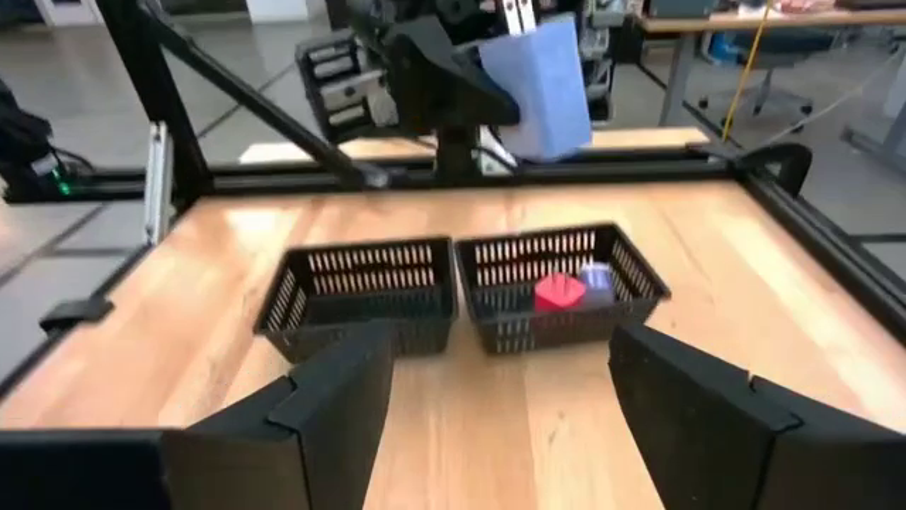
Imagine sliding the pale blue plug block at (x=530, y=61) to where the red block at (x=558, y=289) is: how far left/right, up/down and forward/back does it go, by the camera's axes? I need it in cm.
right 5.1, down 10.6, forward 17.4

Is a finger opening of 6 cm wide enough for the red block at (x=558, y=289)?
Yes

